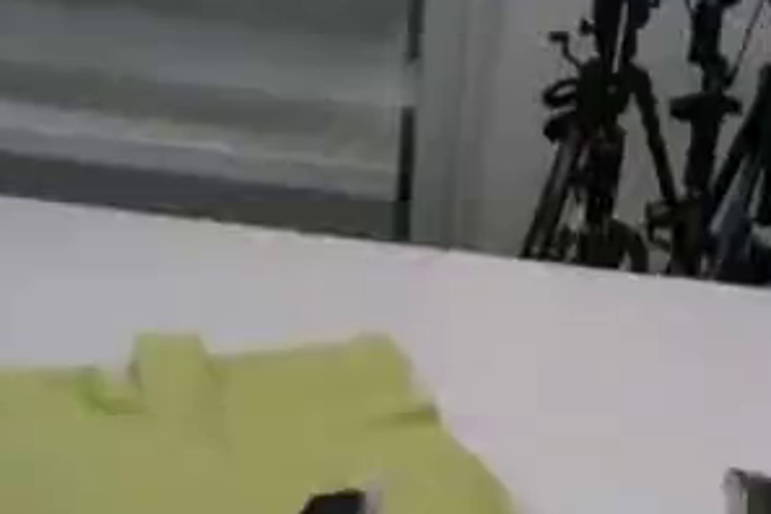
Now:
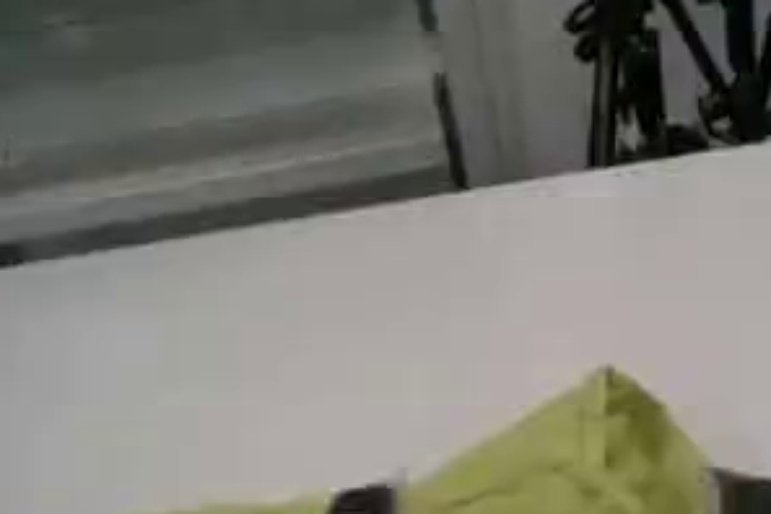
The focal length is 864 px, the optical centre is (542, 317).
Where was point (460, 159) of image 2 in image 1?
[408, 194]
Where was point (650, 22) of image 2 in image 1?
[621, 122]
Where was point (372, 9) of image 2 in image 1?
[364, 25]
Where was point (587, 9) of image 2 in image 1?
[567, 87]
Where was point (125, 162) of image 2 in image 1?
[74, 98]
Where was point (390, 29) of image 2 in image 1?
[375, 49]
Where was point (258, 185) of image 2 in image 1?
[200, 163]
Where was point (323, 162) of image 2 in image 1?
[272, 159]
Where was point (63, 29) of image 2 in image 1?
out of view
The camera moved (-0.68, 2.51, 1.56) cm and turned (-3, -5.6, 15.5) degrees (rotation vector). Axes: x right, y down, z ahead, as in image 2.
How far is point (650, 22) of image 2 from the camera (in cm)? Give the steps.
In image 1: (621, 122)
Lens distortion: small
Corrected for the turn = (621, 122) rotated by (3, 5.6, -15.5) degrees = (645, 46)
Parallax in y = 46 - 22 = 24 px
Pixels from centre = 46 - 317 = -271 px
Depth = (focal length * move down - pixels from centre * move ahead) / parallax = (864 * 2.51 - (-271) * 1.56) / 24 = (2168.64 - (-422.76)) / 24 = 2591.4 / 24 = 108.0 cm
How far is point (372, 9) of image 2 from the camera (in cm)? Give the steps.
In image 1: (364, 25)
Lens distortion: small
Corrected for the turn = (364, 25) rotated by (3, 5.6, -15.5) degrees = (370, 28)
Parallax in y = 28 - 9 = 19 px
Pixels from centre = 28 - 317 = -289 px
Depth = (focal length * move down - pixels from centre * move ahead) / parallax = (864 * 2.51 - (-289) * 1.56) / 19 = (2168.64 - (-450.84)) / 19 = 2619.48 / 19 = 137.9 cm
